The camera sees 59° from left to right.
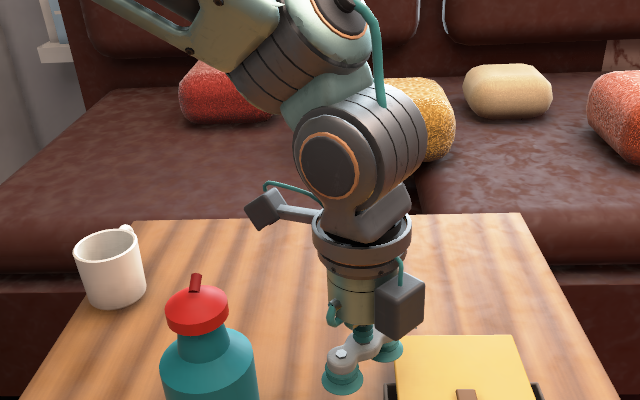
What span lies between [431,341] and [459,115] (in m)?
1.169

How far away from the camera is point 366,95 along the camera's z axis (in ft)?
1.152

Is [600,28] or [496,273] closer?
[496,273]

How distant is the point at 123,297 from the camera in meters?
0.625

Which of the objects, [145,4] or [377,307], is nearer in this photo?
[377,307]

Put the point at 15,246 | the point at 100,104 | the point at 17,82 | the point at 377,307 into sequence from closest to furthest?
the point at 377,307 < the point at 15,246 < the point at 100,104 < the point at 17,82

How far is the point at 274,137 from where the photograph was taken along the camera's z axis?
1512 mm

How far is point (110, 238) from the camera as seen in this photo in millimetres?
655

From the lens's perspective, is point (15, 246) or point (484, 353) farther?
point (15, 246)

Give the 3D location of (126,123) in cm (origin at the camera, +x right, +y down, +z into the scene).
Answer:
(-56.6, -22.4, 166.4)

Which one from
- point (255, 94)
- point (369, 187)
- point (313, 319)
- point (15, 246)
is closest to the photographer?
point (369, 187)

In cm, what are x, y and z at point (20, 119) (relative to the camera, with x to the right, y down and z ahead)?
(-126.2, -33.9, 240.0)

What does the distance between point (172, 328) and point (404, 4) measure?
1.515m

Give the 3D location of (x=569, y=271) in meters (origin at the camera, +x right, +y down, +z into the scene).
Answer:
(0.503, 0.144, 1.149)

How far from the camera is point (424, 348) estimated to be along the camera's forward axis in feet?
1.670

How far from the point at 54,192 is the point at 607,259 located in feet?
3.881

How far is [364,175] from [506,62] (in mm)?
1717

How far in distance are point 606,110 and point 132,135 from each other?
120.3cm

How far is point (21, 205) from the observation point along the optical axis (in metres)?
1.237

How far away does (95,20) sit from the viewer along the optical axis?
176.0 centimetres

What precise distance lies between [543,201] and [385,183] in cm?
90.4

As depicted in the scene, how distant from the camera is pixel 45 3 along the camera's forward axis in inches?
82.96

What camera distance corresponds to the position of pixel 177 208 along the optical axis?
1191 millimetres
